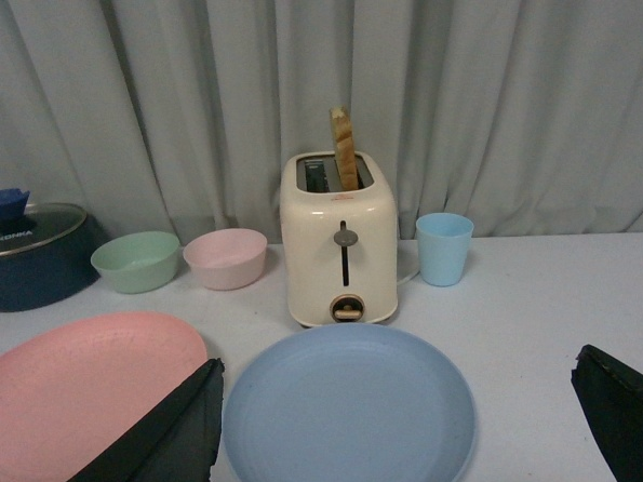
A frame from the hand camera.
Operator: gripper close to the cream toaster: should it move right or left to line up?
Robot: left
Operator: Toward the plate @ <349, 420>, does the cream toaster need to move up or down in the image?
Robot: down
